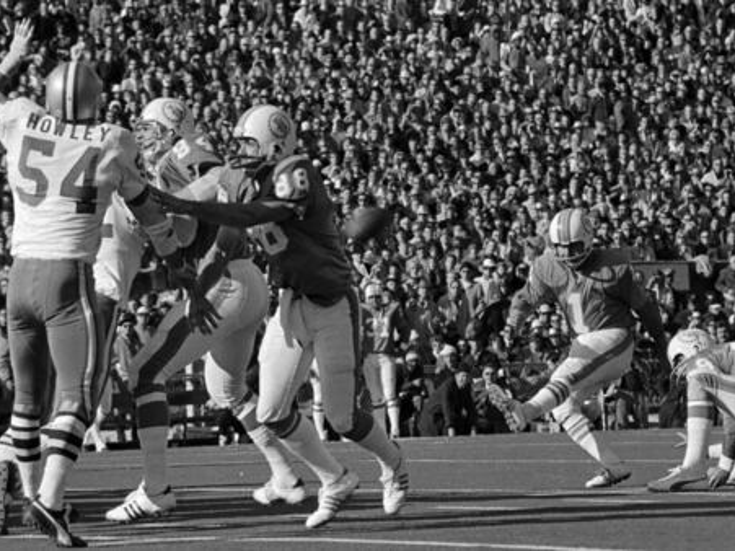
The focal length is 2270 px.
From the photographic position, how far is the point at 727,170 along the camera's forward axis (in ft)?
112

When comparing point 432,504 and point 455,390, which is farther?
point 455,390

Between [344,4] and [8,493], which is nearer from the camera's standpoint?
[8,493]

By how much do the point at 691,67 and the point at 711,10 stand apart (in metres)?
2.58

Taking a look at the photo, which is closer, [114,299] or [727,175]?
[114,299]

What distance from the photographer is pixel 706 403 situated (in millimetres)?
13839

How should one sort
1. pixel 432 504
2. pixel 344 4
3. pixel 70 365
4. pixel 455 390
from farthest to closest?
pixel 344 4 > pixel 455 390 > pixel 432 504 > pixel 70 365

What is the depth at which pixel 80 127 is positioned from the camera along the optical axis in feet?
35.2

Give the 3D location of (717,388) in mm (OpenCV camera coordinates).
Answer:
(2138, 691, 13814)

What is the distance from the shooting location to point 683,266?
2952 centimetres

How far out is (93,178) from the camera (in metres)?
10.7

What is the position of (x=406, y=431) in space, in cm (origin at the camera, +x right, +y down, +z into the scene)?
(43, 169, 2464)

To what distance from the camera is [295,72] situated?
115 ft

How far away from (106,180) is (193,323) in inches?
53.8

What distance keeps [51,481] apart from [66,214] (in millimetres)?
1276

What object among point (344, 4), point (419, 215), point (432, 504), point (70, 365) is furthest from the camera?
point (344, 4)

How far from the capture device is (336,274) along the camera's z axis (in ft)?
37.8

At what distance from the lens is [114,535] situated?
439 inches

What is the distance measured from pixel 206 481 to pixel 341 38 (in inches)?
852

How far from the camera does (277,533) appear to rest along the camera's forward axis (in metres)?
11.0

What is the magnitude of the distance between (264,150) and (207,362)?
66.0 inches

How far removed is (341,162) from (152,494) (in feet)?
66.5

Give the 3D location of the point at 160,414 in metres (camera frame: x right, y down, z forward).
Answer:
(-1.13, 0.76, 12.36)
